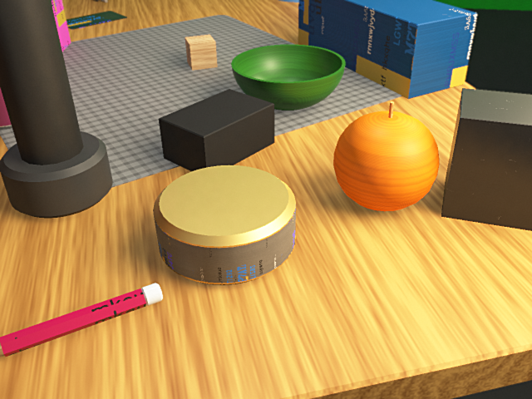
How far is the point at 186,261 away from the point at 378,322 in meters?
0.109

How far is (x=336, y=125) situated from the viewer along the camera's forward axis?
1.599ft

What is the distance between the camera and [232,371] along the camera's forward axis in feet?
0.866

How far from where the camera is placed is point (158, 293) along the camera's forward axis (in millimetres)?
298

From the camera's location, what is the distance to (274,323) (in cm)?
28.9

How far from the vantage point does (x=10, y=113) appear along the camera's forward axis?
34.9cm

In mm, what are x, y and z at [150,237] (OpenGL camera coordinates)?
(-74, -24, -355)

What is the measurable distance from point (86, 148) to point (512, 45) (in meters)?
2.919

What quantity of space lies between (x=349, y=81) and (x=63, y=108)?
12.44 inches

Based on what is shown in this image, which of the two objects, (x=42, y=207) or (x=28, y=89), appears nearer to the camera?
(x=28, y=89)

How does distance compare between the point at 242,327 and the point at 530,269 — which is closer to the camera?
the point at 242,327

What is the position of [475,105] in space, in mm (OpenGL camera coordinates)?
(130, 58, -341)

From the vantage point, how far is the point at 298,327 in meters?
0.287

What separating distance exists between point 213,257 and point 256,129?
16.2cm

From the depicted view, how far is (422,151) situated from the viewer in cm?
33.8

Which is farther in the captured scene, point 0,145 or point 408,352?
point 0,145

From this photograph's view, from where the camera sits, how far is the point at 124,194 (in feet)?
1.306
